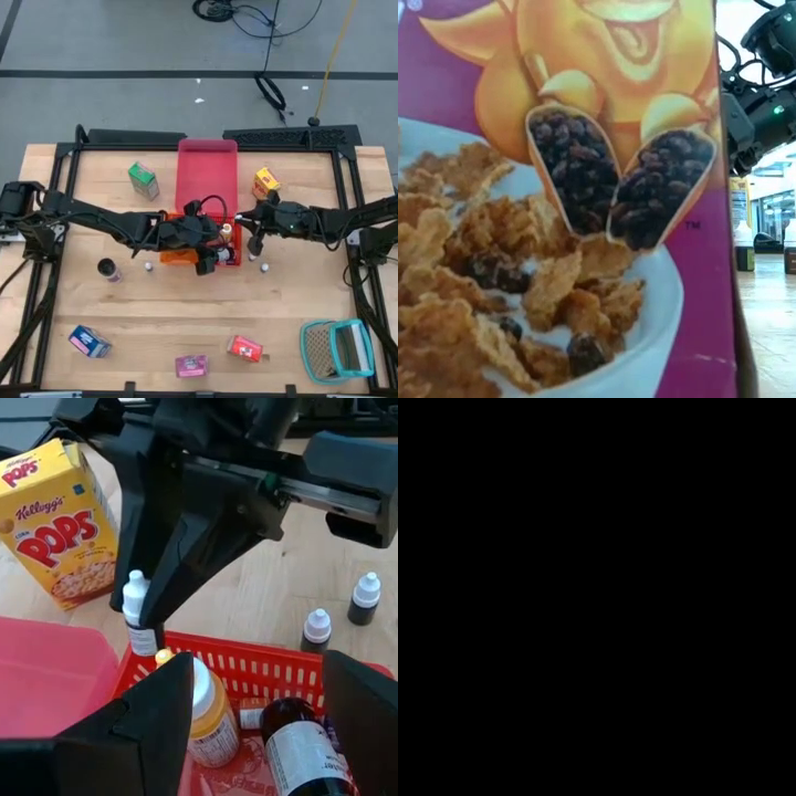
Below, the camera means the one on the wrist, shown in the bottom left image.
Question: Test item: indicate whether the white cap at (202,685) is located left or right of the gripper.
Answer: Left for the white cap at (202,685).

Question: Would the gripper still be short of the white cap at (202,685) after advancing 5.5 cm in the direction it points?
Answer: No

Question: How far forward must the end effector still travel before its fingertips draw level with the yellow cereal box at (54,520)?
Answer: That'd be 15.7 cm.

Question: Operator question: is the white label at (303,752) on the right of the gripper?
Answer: Yes

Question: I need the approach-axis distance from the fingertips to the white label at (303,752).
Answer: I'd say 4.3 cm.

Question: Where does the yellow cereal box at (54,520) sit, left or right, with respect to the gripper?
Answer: left

